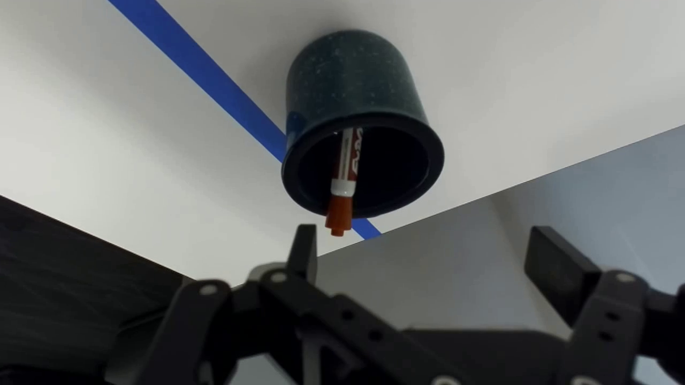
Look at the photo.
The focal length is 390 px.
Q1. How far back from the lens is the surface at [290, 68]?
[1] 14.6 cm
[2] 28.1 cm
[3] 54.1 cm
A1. 2

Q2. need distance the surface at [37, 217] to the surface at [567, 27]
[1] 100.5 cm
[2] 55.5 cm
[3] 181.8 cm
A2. 3

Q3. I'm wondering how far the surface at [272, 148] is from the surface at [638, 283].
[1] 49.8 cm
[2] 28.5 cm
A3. 2

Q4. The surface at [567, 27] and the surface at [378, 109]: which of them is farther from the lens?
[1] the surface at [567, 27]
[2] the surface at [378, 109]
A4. 1

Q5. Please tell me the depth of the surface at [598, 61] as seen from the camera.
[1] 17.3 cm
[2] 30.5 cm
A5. 2

